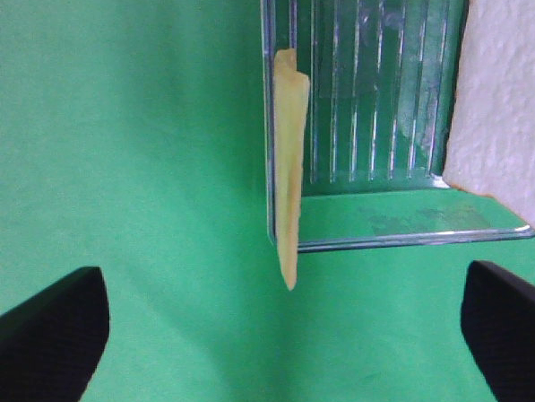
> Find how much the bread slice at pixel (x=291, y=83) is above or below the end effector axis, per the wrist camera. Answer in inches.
2.0 inches up
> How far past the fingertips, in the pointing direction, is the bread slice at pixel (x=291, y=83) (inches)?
Approx. 1.8 inches
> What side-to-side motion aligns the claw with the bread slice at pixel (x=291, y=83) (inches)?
0.1 inches to the right
